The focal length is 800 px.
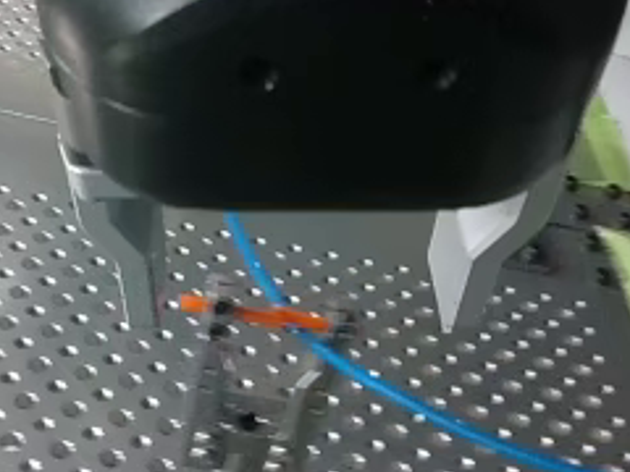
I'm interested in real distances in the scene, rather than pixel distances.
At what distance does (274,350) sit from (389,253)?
4.18 inches

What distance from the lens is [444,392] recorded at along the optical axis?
38.2 cm

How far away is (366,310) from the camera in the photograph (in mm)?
412

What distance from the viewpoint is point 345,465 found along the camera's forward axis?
0.338 meters

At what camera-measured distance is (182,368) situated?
0.355 metres

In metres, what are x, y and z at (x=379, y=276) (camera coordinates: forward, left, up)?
(0.434, -0.034, -0.022)

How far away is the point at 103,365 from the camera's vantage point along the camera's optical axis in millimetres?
345

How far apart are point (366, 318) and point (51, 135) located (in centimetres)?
21.3

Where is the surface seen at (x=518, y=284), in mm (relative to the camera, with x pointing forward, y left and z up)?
(457, -113, -27)

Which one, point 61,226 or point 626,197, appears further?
point 626,197

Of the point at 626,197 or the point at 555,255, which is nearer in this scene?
the point at 555,255

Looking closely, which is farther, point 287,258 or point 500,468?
point 287,258

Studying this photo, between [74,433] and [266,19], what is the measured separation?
28.0 cm

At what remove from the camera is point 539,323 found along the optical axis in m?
0.435

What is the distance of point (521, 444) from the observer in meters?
0.368

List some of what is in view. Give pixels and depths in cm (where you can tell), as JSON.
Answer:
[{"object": "blue cable", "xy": [465, 431]}, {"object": "clip", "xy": [245, 423], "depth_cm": 19.8}]

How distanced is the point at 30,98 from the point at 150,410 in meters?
0.240

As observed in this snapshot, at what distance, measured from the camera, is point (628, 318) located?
457mm
